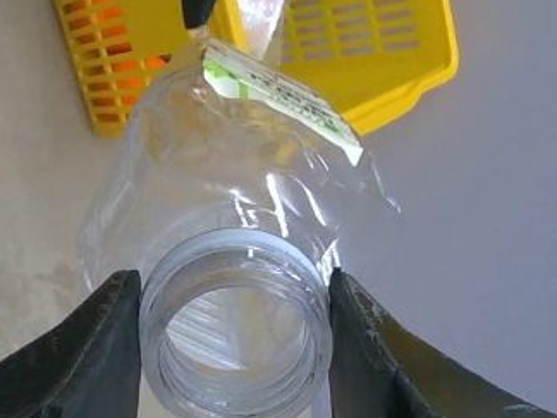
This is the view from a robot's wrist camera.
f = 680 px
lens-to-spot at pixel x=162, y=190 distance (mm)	174
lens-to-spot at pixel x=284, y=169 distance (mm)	181
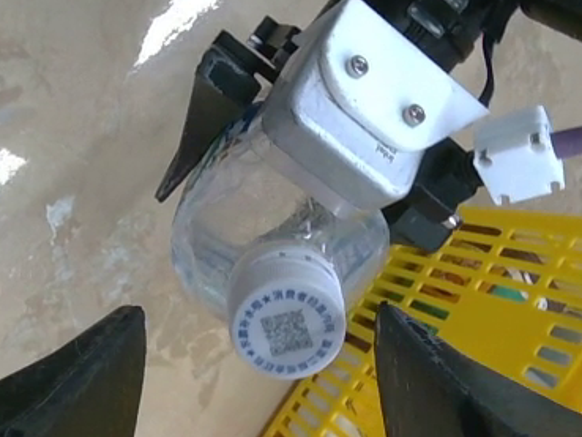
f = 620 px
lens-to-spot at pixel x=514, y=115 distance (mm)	163
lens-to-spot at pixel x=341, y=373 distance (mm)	496
